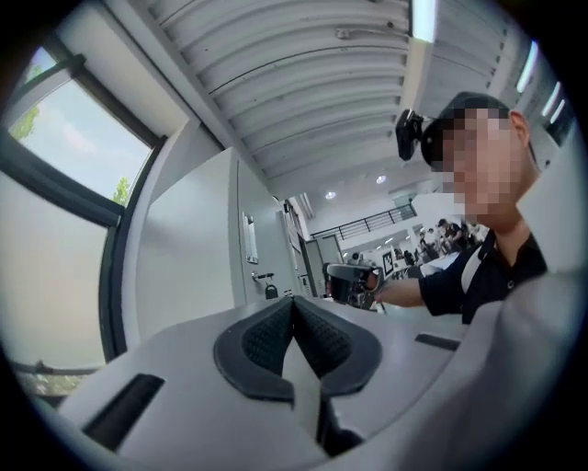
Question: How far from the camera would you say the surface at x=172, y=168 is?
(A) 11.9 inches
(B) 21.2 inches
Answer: B

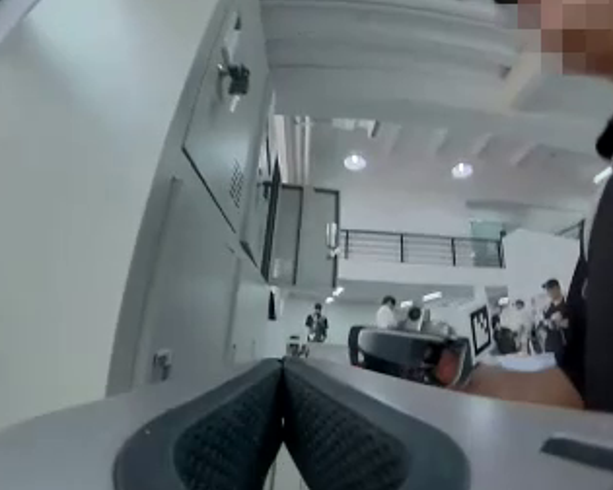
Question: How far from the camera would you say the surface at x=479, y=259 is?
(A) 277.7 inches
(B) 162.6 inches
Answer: A

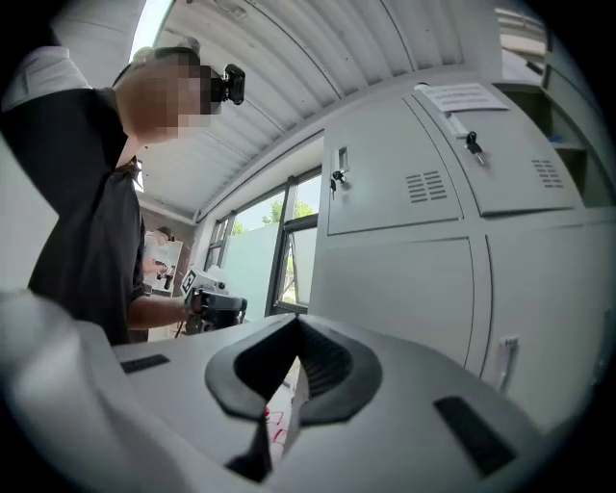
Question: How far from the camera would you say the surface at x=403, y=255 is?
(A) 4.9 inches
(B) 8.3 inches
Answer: B

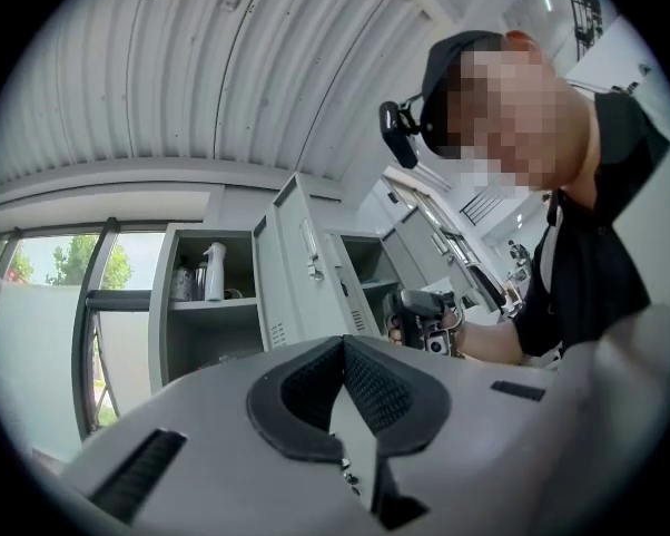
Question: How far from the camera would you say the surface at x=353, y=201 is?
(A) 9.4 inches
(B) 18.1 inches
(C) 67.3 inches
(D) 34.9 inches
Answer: C

